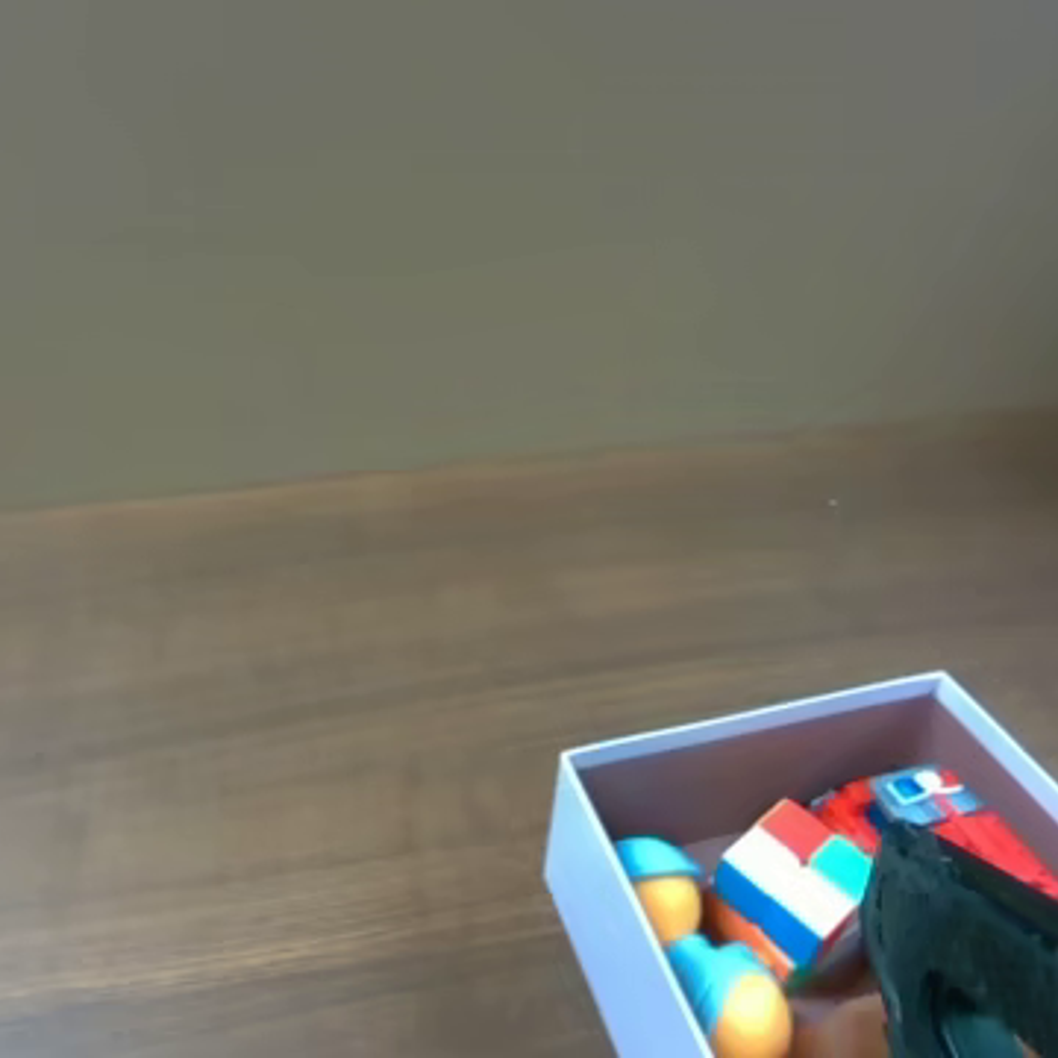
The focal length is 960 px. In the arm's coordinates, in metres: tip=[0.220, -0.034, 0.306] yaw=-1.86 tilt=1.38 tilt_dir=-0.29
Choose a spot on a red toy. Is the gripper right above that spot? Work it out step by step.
Red toy: at (918, 794)
Where the gripper would land: below the image
Offset right in the image ≈ 0.213 m
Offset up in the image ≈ 0.197 m
Image right, in the arm's axes = (cos(yaw), sin(yaw)) = (cos(-1.86), sin(-1.86)) = (-0.285, -0.958)
Image up, in the arm's axes = (-sin(yaw), cos(yaw)) = (0.958, -0.285)
Move = offset right · image right + offset up · image up = 0.213 · (-0.285, -0.958) + 0.197 · (0.958, -0.285) = (0.128, -0.260) m
Goal = tip + move = (0.220, -0.034) + (0.128, -0.260) = (0.348, -0.294) m
Distance to move = √(0.128² + (-0.260)²) = 0.290 m
Lined up (within 0.02 m)? 0.290 ≥ 0.02, so no
